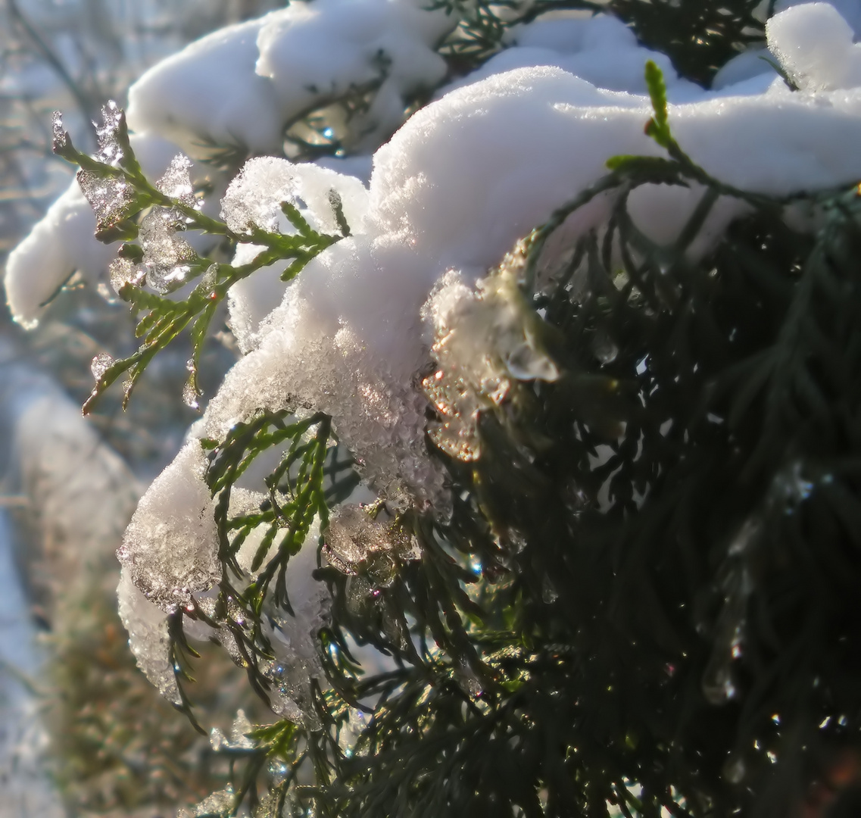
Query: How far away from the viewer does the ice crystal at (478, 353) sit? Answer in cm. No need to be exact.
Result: 15
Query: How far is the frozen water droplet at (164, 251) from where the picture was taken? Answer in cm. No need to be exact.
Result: 19
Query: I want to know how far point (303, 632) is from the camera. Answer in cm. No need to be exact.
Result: 22
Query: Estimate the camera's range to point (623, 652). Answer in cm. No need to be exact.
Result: 18
